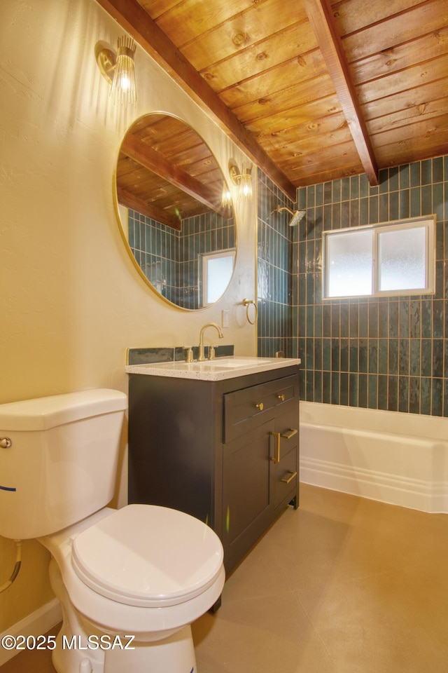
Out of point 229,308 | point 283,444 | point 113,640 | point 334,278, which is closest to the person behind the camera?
point 113,640

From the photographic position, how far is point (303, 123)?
2.17m

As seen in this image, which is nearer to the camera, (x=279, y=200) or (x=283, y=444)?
(x=283, y=444)

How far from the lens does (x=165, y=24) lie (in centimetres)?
147

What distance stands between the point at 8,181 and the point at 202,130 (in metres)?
1.25

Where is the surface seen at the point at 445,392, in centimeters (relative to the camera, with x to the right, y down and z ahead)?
(174, 44, 257)

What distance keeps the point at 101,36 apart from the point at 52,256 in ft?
3.05

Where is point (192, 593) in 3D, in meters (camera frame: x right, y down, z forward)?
(-0.07, 0.60, 0.77)

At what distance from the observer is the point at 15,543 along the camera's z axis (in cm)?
102

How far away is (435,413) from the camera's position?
259cm

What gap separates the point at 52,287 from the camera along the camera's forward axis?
113 cm

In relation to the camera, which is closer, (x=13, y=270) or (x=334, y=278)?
(x=13, y=270)

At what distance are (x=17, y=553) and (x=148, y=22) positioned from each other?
2106 mm

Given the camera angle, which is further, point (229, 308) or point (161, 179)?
point (229, 308)

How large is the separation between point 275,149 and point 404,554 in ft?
8.82

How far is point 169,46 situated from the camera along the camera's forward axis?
155 cm

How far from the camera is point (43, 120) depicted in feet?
3.58

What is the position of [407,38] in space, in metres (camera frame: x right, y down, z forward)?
(0.88, -1.43, 1.56)

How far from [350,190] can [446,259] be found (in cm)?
99

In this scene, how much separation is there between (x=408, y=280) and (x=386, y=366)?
742 mm

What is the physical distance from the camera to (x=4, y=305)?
1010 millimetres

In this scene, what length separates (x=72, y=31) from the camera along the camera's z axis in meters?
1.18

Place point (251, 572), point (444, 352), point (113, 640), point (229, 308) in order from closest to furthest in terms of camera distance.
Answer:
1. point (113, 640)
2. point (251, 572)
3. point (229, 308)
4. point (444, 352)
